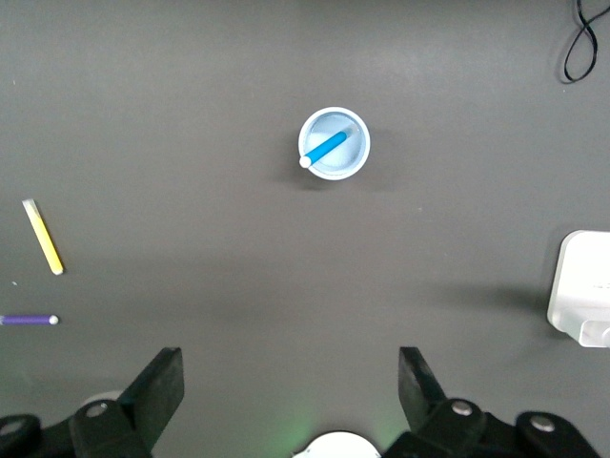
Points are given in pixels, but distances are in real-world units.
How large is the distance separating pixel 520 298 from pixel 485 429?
1.931 ft

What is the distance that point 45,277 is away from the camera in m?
0.648

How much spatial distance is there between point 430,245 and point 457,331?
161 millimetres

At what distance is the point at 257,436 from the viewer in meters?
0.698

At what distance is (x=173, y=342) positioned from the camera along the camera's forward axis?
661 millimetres

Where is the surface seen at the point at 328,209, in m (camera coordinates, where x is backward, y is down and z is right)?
(-0.586, -0.033, 0.033)

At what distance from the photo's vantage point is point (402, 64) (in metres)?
0.529

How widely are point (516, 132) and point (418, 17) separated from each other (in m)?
0.218

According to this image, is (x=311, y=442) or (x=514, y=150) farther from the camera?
(x=311, y=442)

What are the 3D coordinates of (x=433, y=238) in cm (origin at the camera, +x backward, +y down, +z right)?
(-58.6, 1.2, 20.0)

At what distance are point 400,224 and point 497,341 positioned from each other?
26.5 centimetres

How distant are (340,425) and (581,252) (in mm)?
500

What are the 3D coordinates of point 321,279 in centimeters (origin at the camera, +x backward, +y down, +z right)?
(-61.4, 8.1, 2.3)

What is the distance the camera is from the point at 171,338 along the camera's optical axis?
0.659m

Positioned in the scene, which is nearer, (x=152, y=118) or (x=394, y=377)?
(x=152, y=118)

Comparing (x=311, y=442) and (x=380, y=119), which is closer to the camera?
(x=380, y=119)

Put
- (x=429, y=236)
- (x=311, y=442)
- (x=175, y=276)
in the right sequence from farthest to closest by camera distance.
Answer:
(x=311, y=442) > (x=175, y=276) > (x=429, y=236)

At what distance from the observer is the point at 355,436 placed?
66.9cm

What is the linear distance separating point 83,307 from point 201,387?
25.8 centimetres

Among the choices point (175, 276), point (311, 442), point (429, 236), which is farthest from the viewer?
point (311, 442)

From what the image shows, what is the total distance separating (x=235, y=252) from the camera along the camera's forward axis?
61.3 centimetres

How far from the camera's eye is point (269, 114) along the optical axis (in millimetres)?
558

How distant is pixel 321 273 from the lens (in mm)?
612
